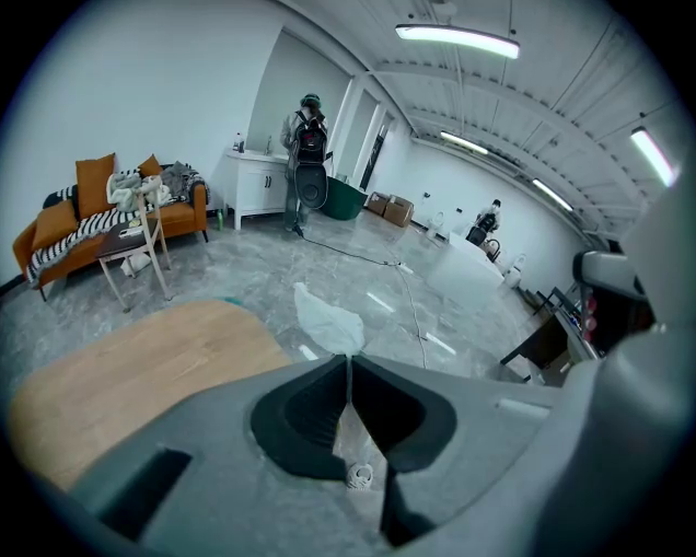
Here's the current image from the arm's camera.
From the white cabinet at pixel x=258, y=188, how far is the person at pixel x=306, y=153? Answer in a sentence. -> The direct distance between the white cabinet at pixel x=258, y=188 and the person at pixel x=306, y=153 works out to 63 cm.
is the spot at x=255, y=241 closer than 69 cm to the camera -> No
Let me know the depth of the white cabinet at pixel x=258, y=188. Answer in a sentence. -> The white cabinet at pixel x=258, y=188 appears at a camera distance of 150 cm.
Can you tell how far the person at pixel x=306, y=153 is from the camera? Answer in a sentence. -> In this image, the depth of the person at pixel x=306, y=153 is roughly 131 cm.
